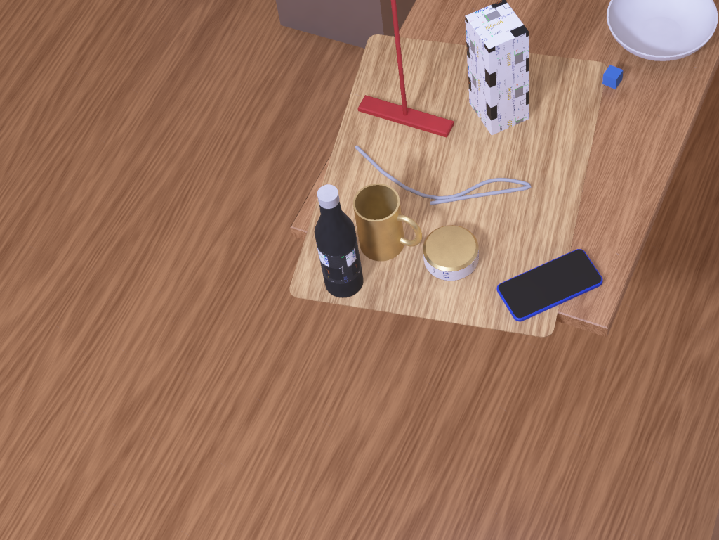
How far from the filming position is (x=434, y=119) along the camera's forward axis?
2498 mm

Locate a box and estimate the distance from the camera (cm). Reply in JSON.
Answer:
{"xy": [498, 66], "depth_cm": 235.1}

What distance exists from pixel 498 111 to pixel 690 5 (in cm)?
41.0

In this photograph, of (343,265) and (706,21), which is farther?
(706,21)

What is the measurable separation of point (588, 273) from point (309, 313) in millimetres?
941

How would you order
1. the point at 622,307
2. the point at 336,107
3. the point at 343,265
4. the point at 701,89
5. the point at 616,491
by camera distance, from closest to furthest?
the point at 343,265
the point at 701,89
the point at 616,491
the point at 622,307
the point at 336,107

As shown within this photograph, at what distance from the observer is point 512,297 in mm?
2302

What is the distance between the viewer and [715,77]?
3.373 m

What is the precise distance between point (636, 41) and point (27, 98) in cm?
156.5

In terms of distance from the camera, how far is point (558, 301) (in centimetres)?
229.1

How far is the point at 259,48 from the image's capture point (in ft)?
11.628

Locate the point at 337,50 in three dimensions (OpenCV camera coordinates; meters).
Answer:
(-0.051, -0.505, 3.520)

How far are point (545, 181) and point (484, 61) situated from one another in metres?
0.219

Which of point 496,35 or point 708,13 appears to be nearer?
point 496,35

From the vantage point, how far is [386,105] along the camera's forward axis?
2.523 m

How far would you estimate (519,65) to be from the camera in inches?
93.49

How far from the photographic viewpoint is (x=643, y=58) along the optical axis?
2508 millimetres

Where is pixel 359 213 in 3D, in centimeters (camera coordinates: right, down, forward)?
(0.1, -8.7, 234.8)
